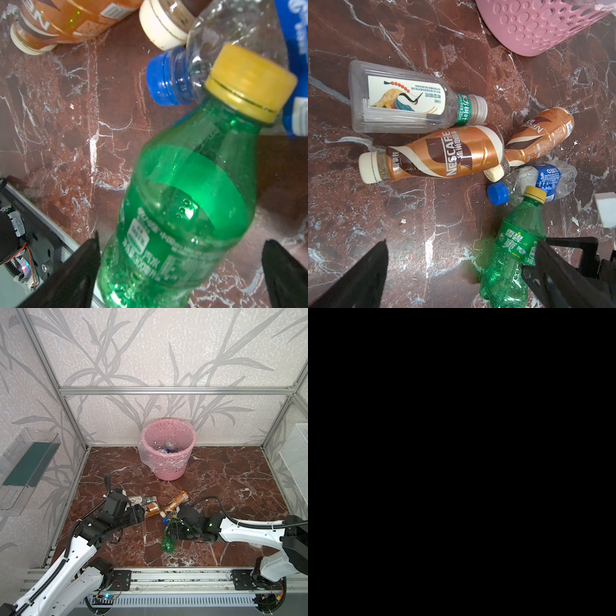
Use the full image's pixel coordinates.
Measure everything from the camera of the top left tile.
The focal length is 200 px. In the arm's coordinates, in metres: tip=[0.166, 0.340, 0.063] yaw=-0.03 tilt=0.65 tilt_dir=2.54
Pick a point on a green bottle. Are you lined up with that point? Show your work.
Green bottle: pixel (187, 202)
Going straight down, the gripper lands at: (176, 248)
Error right in the image ≈ 0.012 m
Error up in the image ≈ 0.029 m
Image right, in the arm's axes = (cos(yaw), sin(yaw)) = (cos(-0.03), sin(-0.03)) = (1.000, -0.030)
Image up, in the arm's axes = (-sin(yaw), cos(yaw)) = (0.030, 1.000)
Move = error right × image right + error up × image up = 0.012 × (1.000, -0.030) + 0.029 × (0.030, 1.000) = (0.013, 0.029) m
New position = tip + move = (0.166, 0.340) + (0.013, 0.029) = (0.179, 0.369) m
Distance to move = √(0.013² + 0.029²) = 0.032 m
Lined up (within 0.02 m)? 0.032 ≥ 0.02, so no
